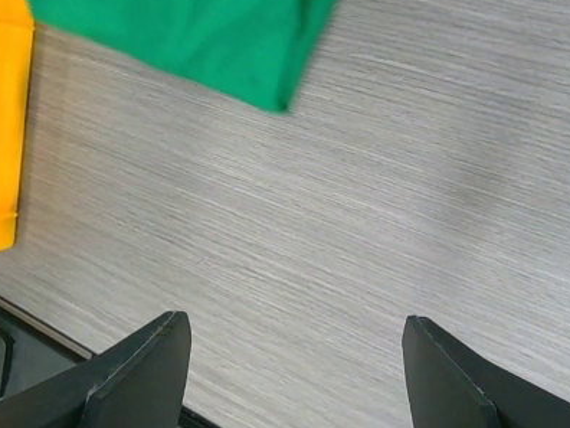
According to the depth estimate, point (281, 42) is 35.2 cm from the camera.
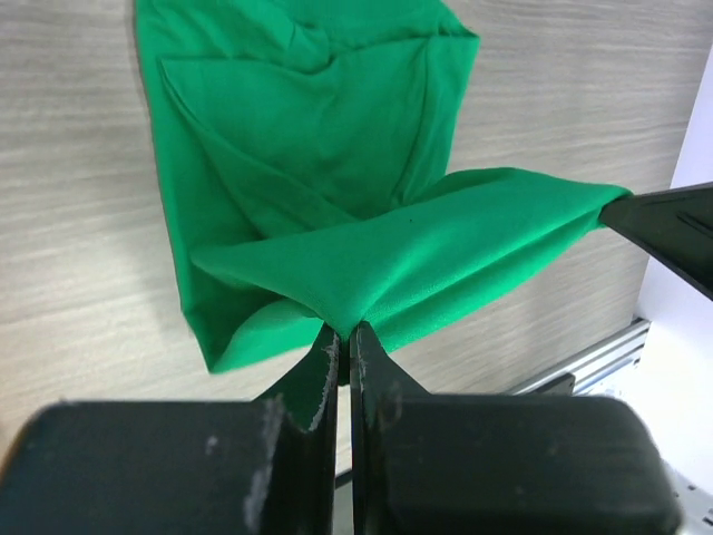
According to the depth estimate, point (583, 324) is 58.4 cm from the camera.
